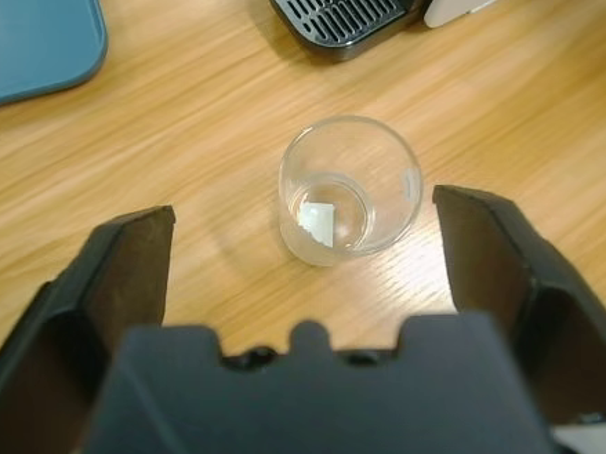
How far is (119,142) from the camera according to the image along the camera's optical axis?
274 mm

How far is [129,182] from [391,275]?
18.5 centimetres

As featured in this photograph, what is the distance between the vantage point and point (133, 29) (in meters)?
0.29

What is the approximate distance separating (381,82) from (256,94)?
0.303ft

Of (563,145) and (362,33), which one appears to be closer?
(362,33)

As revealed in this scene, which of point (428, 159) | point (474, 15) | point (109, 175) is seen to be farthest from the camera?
point (474, 15)

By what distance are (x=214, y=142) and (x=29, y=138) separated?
12.0 cm

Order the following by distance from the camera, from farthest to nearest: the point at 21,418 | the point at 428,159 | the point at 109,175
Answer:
1. the point at 428,159
2. the point at 109,175
3. the point at 21,418

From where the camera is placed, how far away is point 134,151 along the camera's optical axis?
0.27 meters

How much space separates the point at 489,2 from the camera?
0.32 metres

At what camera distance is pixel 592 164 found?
12.09 inches

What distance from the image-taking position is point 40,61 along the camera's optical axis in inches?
10.93

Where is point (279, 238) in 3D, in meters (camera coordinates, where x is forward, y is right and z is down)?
(0.273, -0.016, 0.007)

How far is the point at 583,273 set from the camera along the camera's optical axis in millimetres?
290

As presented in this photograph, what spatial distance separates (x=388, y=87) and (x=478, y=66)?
7.3 centimetres

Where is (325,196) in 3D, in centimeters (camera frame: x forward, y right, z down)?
(28.2, 1.5, -2.1)

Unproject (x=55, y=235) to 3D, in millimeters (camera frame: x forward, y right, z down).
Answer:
(258, -157, 5)

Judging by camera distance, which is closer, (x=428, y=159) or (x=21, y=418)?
(x=21, y=418)

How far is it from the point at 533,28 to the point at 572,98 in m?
0.06

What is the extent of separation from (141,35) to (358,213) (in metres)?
0.20

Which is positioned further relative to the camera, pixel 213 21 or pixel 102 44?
pixel 213 21

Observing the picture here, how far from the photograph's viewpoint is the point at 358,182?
28.5cm

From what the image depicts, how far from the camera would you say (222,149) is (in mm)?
281
